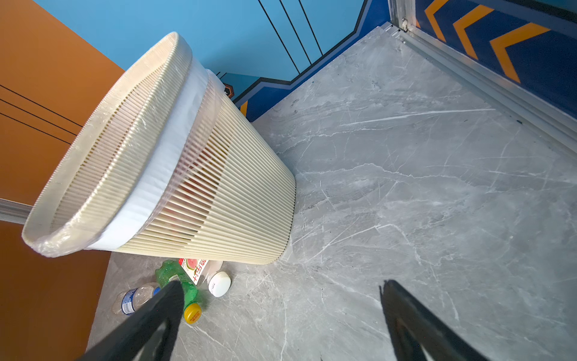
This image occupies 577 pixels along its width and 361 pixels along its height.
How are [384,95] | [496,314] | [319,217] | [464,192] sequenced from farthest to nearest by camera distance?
[384,95], [319,217], [464,192], [496,314]

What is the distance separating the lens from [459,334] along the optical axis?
8.90 inches

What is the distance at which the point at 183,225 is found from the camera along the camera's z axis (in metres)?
0.212

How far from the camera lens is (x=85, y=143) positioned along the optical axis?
320 millimetres

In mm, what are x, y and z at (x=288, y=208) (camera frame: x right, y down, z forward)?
(14, 61, 391)

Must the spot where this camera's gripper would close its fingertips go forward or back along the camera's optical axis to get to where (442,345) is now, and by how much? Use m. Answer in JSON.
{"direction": "back", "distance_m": 0.034}

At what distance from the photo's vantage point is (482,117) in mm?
299

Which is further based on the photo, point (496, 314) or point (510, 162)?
point (510, 162)

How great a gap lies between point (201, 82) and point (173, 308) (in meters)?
0.213

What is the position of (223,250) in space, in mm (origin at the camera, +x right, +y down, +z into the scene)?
(-78, 96, 275)

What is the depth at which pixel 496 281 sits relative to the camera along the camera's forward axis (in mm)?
227

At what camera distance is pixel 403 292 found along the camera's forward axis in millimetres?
81

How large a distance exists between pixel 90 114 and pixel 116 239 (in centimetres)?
51.1

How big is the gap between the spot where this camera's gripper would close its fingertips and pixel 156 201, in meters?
0.144

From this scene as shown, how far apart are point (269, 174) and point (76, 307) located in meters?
0.812

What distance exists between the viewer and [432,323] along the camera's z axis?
2.62 inches

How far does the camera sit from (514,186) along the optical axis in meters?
0.251

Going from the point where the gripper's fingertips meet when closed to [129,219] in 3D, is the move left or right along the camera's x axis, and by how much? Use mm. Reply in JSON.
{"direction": "left", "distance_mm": 128}

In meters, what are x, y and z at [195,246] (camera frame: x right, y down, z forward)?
(-0.102, 0.080, 0.241)

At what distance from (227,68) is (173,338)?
53.4cm

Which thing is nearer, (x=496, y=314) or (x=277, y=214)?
(x=496, y=314)

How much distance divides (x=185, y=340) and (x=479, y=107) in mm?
658

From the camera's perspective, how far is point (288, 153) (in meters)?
0.483

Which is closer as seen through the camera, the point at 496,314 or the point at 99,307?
the point at 496,314

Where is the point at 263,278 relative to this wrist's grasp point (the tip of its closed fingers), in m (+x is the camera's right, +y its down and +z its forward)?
(-0.033, 0.132, 0.288)

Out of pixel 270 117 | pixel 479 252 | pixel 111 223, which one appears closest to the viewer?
pixel 111 223

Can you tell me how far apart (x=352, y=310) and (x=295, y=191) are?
0.215 m
